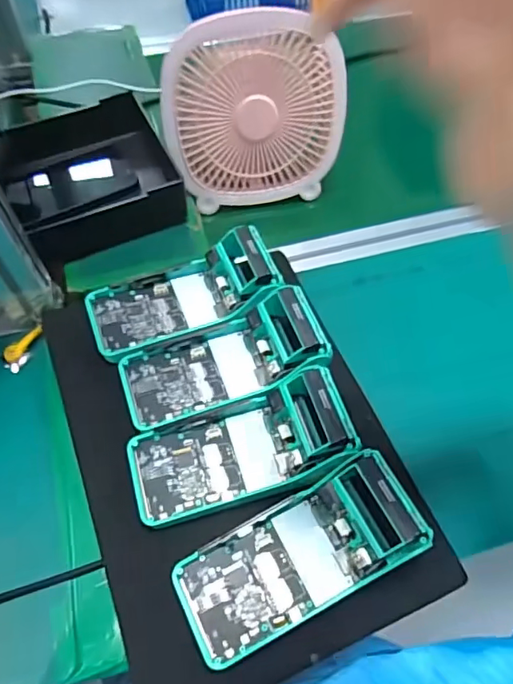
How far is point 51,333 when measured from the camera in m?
0.469

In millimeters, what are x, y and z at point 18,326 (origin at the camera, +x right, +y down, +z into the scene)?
(-225, -15, 480)

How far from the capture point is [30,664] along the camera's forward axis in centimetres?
35.9

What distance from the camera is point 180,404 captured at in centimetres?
43.3

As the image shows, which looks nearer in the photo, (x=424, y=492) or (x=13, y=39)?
(x=424, y=492)

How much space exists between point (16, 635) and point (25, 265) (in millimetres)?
285

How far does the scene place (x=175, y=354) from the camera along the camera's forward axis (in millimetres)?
458

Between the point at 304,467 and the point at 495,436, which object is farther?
the point at 495,436

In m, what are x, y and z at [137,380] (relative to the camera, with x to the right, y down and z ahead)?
(-0.104, 0.034, 0.440)

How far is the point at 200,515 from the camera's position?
38.9 cm

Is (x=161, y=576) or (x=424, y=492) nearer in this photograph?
(x=161, y=576)

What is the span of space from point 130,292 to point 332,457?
0.806ft

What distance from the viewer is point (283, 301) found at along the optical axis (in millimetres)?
435

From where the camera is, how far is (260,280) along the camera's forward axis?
1.477 feet

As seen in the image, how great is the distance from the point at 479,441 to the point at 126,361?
0.323m

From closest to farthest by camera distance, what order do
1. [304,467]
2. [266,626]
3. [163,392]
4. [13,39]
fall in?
[266,626] < [304,467] < [163,392] < [13,39]

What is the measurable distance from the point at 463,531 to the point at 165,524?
262 millimetres

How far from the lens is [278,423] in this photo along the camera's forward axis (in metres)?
0.414

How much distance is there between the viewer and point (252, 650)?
34.3 centimetres

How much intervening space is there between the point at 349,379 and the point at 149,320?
0.193 m

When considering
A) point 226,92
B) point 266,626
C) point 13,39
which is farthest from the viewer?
point 13,39

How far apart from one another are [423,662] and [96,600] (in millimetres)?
244

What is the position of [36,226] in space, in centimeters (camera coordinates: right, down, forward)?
(-20.1, -10.5, 46.3)
